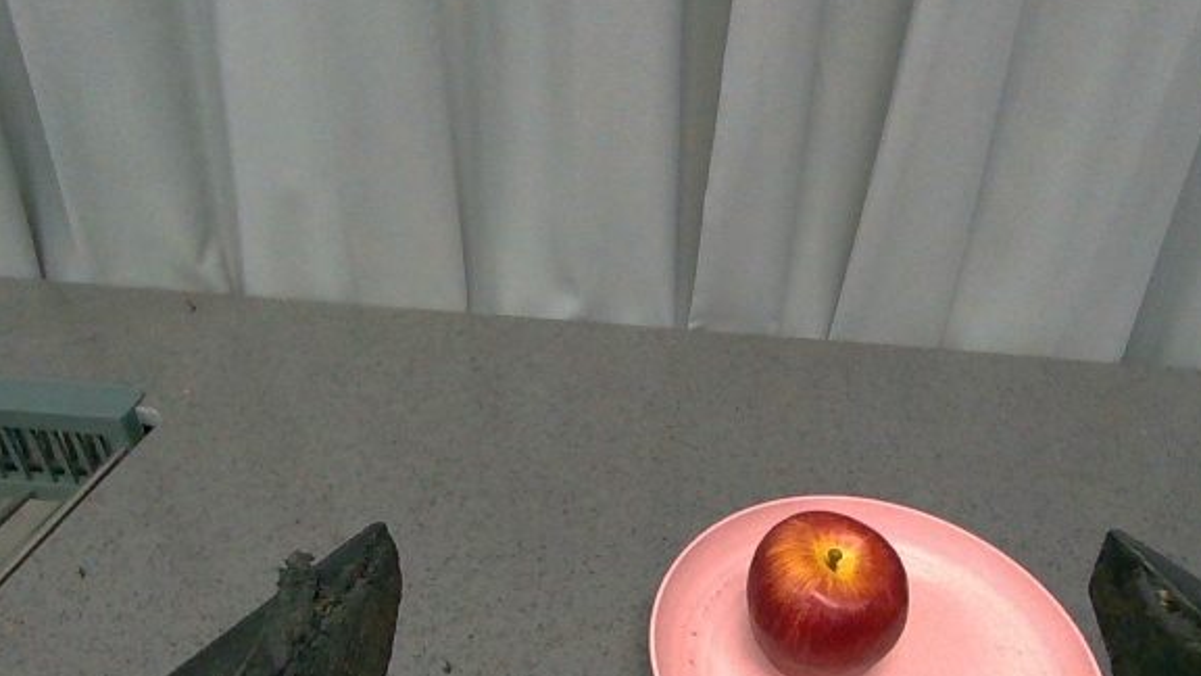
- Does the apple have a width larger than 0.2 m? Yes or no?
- No.
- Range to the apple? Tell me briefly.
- The apple has a depth from the camera of 0.39 m.
